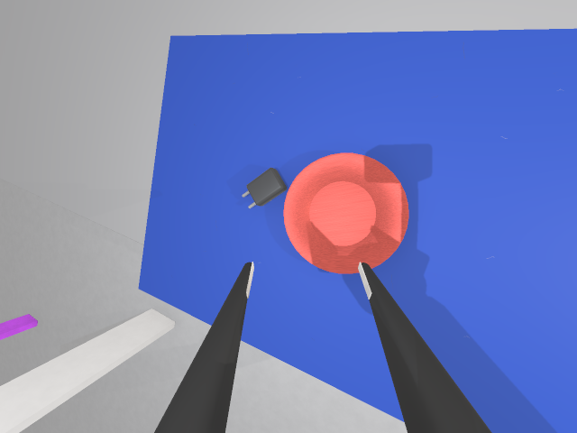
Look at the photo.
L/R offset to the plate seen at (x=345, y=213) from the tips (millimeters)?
right: 59 mm
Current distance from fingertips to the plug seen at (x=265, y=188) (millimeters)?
about 157 mm
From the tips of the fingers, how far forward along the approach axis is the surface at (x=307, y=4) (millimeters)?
about 275 mm
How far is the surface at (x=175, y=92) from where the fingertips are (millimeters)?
about 367 mm
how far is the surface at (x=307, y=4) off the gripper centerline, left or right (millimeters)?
right: 9 mm
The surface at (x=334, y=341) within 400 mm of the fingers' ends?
yes
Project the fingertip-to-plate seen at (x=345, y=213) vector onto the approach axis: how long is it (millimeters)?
about 118 mm
